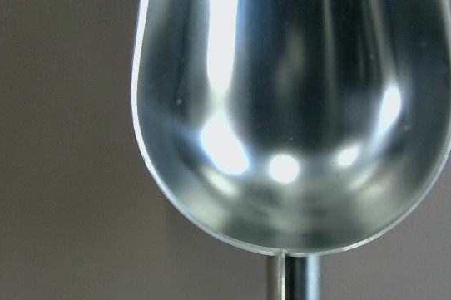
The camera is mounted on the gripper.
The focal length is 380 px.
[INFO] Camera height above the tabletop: 20 centimetres
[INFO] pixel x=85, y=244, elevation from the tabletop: 0 centimetres
